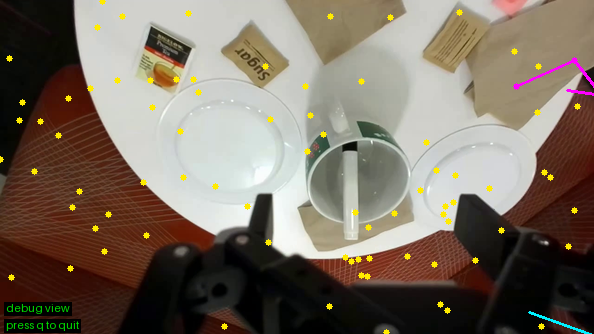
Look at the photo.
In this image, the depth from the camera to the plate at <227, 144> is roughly 17.3 inches.
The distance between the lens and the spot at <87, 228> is 32.6 inches.
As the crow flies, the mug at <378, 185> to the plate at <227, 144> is 7.9 inches.
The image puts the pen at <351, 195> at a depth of 14.9 inches.
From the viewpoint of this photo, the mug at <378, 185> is 17.2 inches away.
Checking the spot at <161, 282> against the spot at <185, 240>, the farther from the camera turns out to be the spot at <185, 240>.
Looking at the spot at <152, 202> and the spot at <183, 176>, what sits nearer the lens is the spot at <183, 176>.
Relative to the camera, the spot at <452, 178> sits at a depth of 19.6 inches.
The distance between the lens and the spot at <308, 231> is 20.5 inches.
